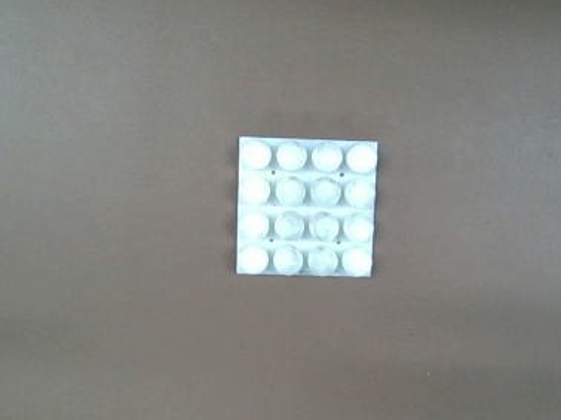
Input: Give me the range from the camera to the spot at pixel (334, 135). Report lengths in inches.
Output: Estimated at 21.1 inches.
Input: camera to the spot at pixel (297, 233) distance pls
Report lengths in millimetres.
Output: Around 530 millimetres.
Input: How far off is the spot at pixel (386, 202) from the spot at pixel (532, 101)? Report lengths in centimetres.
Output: It comes to 16.5 centimetres.
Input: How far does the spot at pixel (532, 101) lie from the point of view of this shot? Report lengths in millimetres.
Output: Maybe 538 millimetres.
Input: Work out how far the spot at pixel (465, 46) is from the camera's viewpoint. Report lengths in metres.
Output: It's roughly 0.534 metres from the lens.
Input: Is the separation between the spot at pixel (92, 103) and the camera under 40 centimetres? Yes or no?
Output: no
